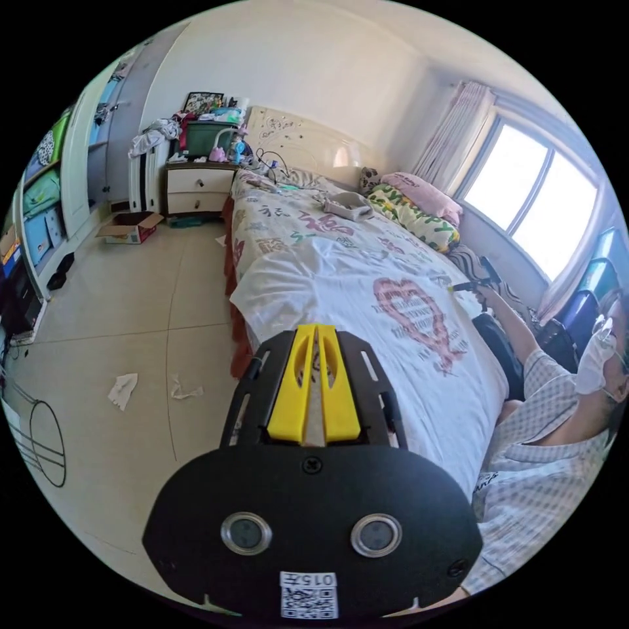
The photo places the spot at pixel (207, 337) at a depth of 778 mm.
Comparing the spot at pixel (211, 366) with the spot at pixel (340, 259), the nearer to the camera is the spot at pixel (340, 259).
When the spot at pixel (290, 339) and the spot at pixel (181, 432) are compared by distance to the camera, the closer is the spot at pixel (290, 339).
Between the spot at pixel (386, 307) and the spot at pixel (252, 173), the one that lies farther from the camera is the spot at pixel (252, 173).
